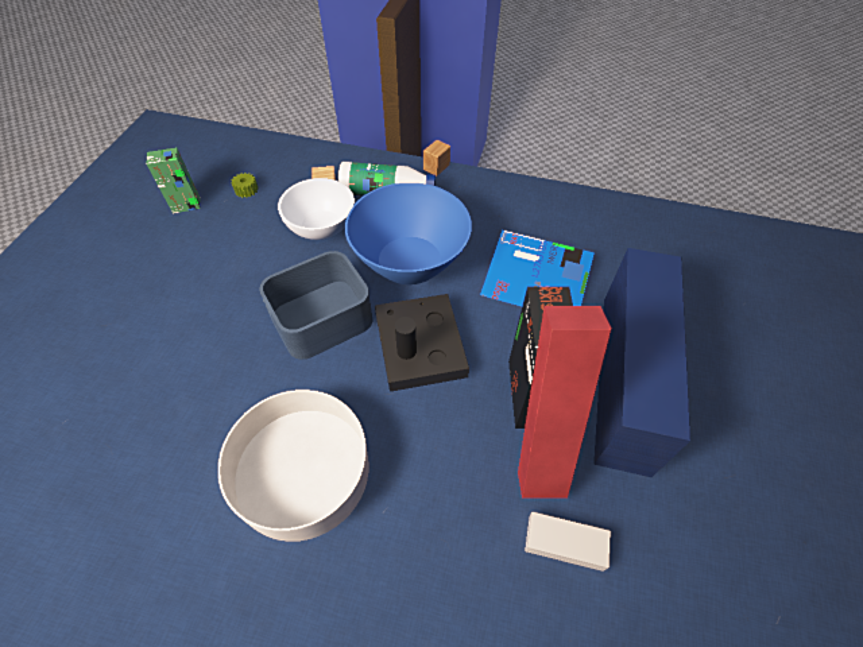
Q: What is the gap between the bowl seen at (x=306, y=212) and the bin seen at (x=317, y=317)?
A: Around 5.8 centimeters
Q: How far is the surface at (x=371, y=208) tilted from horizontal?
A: Around 65 degrees
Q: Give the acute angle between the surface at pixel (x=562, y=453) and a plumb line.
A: Around 19 degrees
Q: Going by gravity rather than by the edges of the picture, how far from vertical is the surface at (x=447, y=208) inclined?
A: Around 25 degrees
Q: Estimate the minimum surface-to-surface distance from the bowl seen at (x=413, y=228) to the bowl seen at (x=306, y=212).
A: Around 2.1 centimeters
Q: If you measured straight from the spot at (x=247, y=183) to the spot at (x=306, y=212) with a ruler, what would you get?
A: Around 10.7 centimeters
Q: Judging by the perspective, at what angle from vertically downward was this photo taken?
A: Around 35 degrees
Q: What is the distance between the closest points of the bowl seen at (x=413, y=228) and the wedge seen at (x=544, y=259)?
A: Around 5.3 centimeters
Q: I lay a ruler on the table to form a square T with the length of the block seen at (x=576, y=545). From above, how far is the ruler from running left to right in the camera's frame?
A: Around 77 degrees
